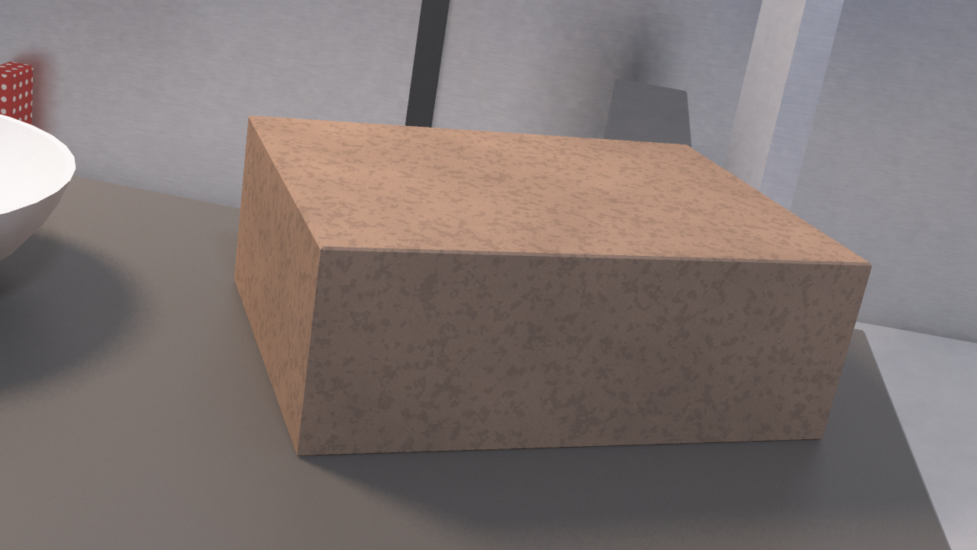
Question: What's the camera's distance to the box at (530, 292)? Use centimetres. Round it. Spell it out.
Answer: Thirty-seven centimetres.

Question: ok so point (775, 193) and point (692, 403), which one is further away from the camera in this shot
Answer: Point (775, 193).

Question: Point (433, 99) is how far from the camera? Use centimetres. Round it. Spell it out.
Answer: Two hundred fifty-four centimetres.

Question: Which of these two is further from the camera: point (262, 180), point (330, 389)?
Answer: Point (262, 180).

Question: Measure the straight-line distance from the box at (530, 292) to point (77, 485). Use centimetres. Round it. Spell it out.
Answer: Fourteen centimetres.

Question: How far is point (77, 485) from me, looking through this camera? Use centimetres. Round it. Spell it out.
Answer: Thirty-four centimetres.

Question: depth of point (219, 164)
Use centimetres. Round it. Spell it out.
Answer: Two hundred sixty-six centimetres.

